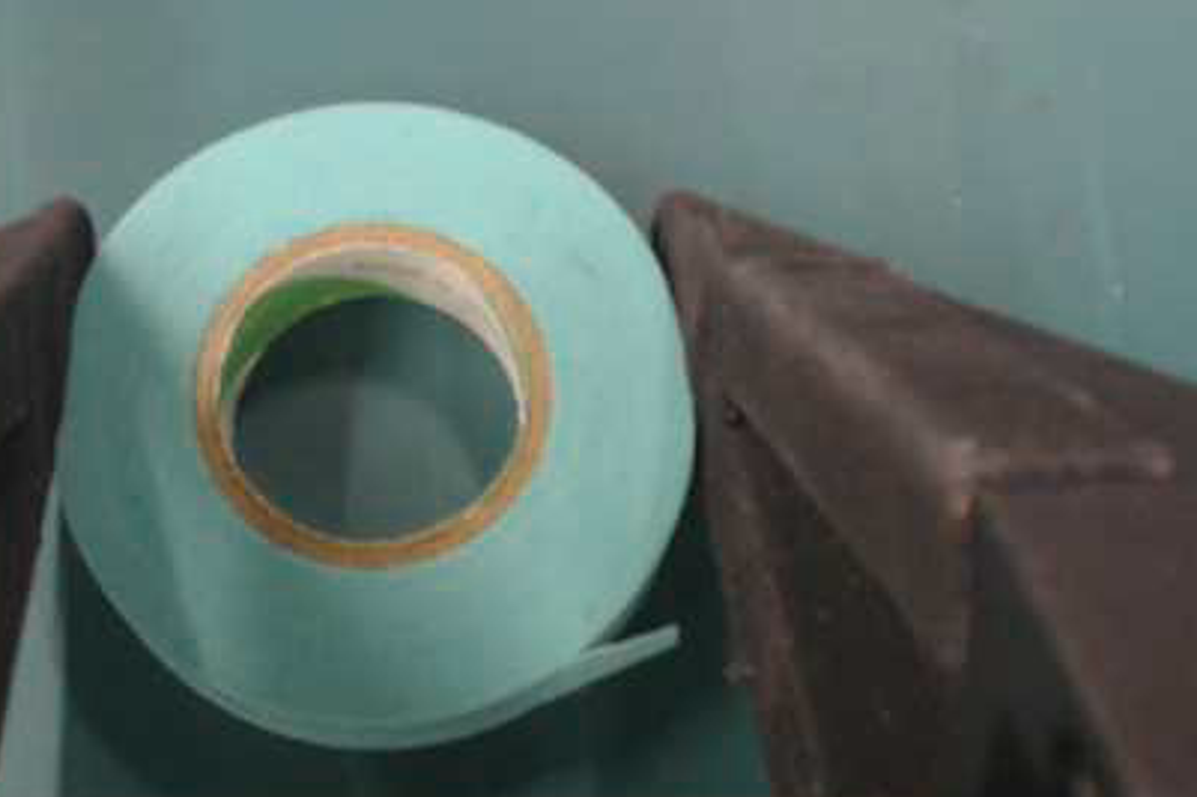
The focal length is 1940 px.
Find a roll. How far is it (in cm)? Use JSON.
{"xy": [422, 637], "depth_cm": 14.3}
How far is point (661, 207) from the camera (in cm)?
15.9
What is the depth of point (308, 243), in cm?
15.8
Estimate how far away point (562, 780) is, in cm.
15.4
